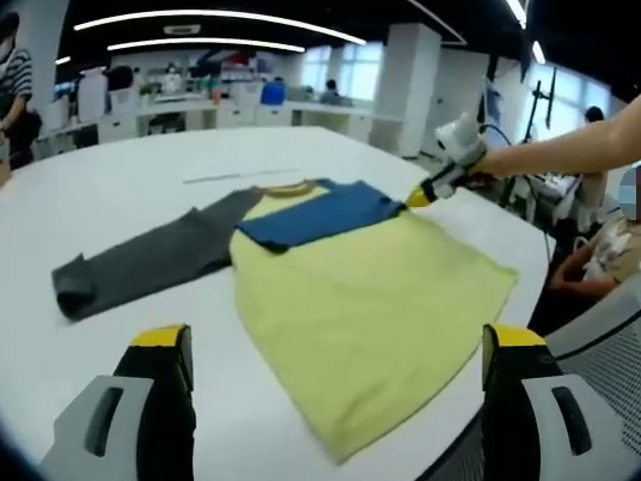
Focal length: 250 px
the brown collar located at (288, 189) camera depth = 47 cm
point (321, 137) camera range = 99 cm
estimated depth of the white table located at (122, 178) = 45 cm
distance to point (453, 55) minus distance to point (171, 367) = 330 cm
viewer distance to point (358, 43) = 419 cm
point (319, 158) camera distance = 71 cm
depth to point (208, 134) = 86 cm
